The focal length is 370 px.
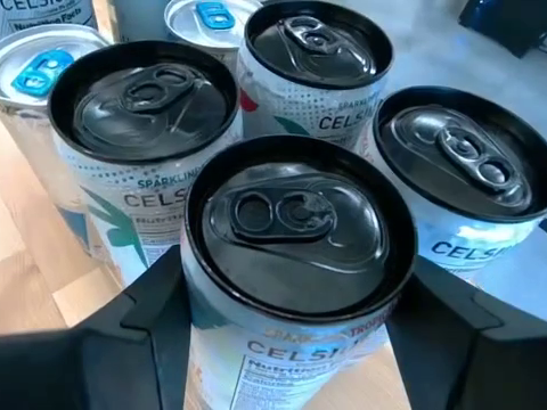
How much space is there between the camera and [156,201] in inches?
4.47

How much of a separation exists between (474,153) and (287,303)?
0.302 ft

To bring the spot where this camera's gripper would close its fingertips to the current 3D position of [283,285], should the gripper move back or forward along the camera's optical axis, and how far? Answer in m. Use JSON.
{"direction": "back", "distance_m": 0.027}

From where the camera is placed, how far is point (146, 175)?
0.105 metres

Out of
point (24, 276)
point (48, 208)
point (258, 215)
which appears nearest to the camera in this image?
point (258, 215)

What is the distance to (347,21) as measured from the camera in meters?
0.155

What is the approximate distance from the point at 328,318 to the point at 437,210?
0.058 meters

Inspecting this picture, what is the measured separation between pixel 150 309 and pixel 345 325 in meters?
0.041

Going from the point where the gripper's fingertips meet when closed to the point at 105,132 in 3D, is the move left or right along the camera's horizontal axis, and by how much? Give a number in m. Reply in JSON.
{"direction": "left", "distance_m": 0.051}

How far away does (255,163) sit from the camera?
4.04 inches

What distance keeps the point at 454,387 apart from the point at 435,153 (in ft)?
0.259

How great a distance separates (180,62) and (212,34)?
4.7 cm

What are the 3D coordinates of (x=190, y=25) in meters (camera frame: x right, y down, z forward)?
(-0.038, -0.082, 0.167)

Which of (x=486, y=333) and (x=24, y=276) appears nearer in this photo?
(x=486, y=333)

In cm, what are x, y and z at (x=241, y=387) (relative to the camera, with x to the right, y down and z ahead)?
(-0.9, 5.3, 10.6)

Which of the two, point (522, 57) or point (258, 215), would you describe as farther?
point (522, 57)

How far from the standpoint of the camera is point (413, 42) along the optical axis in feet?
6.990

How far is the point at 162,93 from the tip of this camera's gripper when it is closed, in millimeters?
66

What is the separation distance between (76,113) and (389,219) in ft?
0.317

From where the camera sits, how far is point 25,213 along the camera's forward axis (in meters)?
0.291

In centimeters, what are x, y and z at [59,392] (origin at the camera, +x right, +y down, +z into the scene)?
(-2.6, 2.2, 4.2)

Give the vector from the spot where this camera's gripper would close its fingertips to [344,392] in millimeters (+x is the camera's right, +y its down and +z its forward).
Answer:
(46, 109, 146)

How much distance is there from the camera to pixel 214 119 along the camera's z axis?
0.376 feet

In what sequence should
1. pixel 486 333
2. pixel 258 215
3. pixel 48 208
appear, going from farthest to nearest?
pixel 48 208, pixel 258 215, pixel 486 333

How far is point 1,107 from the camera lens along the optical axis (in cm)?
13.2

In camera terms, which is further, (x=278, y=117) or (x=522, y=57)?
(x=522, y=57)

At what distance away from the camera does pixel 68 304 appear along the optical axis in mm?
257
